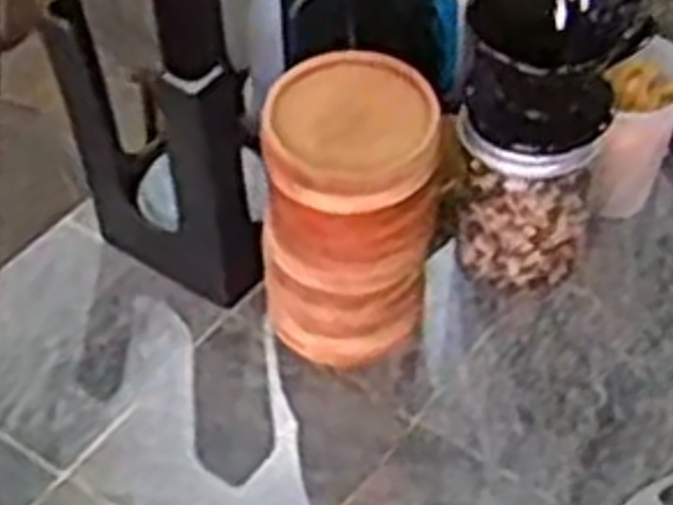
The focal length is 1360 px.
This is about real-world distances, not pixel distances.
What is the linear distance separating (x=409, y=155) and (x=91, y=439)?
0.910 ft

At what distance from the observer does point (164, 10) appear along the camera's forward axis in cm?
91.4

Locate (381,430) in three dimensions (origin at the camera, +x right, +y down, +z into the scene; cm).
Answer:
(2.9, 11.1, 85.2)

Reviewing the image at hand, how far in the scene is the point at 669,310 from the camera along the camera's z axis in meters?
0.91

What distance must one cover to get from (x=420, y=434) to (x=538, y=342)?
0.364 feet

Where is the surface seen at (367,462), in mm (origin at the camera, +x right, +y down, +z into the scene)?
(21, 129, 838)

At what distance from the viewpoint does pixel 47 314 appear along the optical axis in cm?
92.4

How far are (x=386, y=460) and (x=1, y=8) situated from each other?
0.83 m

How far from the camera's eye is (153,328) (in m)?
0.92

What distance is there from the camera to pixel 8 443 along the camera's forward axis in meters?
0.86

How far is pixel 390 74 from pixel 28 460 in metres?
0.32

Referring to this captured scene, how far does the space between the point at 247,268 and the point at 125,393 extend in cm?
11.0

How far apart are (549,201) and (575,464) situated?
0.552 ft

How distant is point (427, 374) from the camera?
87.3cm

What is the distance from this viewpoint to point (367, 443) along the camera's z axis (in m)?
0.85

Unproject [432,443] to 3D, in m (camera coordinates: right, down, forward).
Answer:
(0.061, 0.119, 0.845)

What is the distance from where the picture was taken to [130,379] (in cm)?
89.0

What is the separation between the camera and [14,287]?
95.3cm
